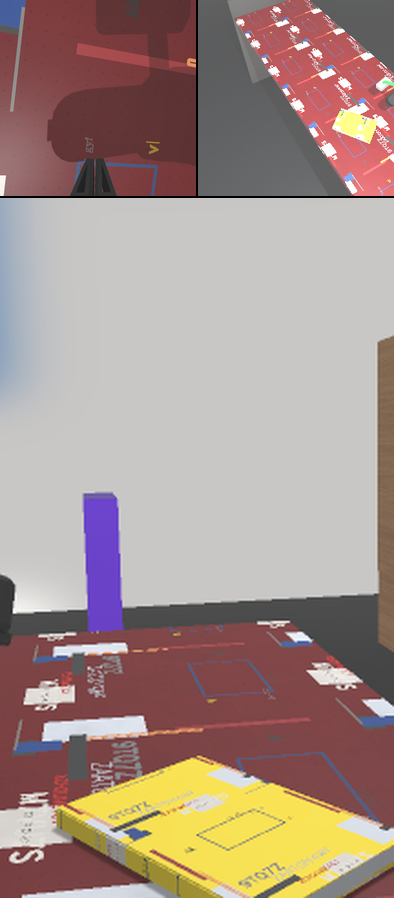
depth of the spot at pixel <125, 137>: 14.3 centimetres
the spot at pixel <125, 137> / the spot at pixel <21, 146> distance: 7.9 centimetres
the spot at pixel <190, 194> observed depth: 15.6 centimetres
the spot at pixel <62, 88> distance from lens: 13.3 centimetres
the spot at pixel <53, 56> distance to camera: 13.2 centimetres
